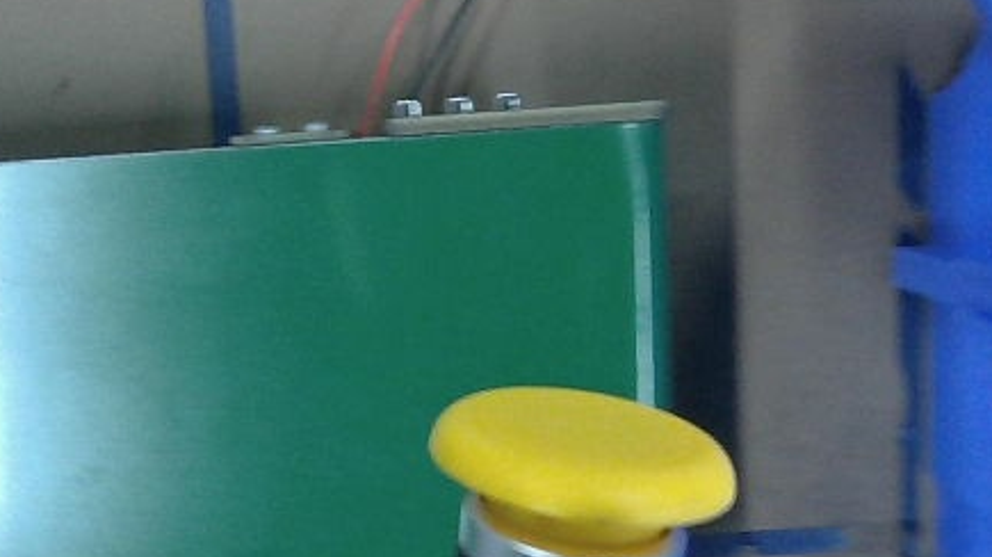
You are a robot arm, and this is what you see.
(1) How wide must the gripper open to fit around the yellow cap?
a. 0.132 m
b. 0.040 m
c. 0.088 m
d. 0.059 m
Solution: b
